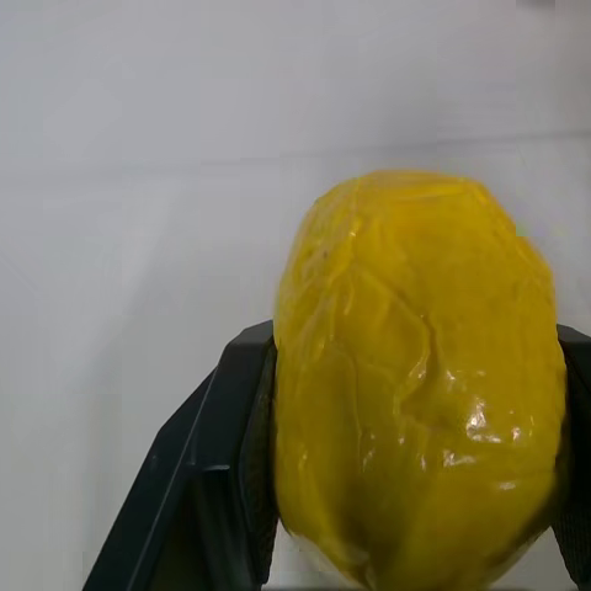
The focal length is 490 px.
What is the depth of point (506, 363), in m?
0.063
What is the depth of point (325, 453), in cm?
6.2
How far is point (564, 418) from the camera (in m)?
0.068
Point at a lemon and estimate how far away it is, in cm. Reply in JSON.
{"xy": [420, 461], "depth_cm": 5.7}
